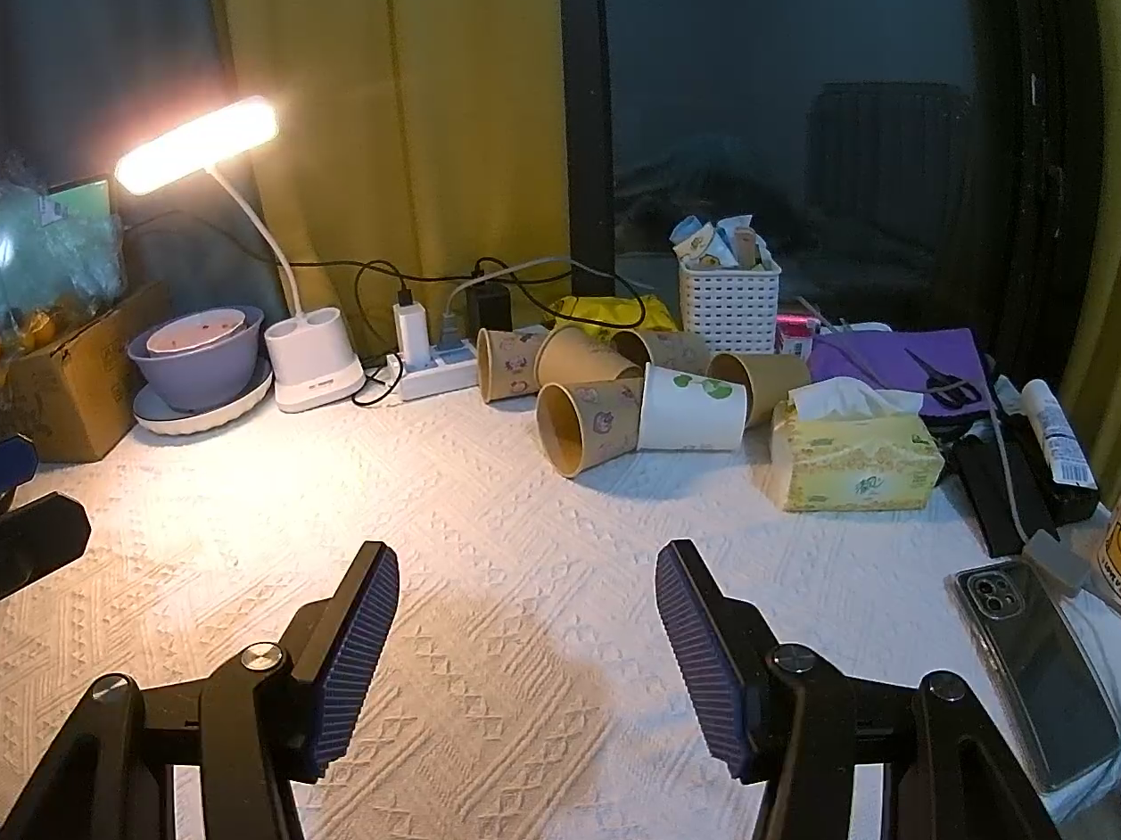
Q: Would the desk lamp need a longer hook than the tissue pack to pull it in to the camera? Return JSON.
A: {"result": "yes"}
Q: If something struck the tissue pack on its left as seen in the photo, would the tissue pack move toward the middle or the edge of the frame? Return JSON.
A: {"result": "the edge"}
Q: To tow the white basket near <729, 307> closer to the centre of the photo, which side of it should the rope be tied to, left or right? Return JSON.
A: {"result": "left"}
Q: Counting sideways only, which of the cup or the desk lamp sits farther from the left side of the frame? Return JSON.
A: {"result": "the cup"}
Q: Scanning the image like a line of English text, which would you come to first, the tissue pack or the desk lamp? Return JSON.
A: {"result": "the desk lamp"}
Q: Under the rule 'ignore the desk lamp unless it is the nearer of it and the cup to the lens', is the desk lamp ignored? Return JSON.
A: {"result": "yes"}
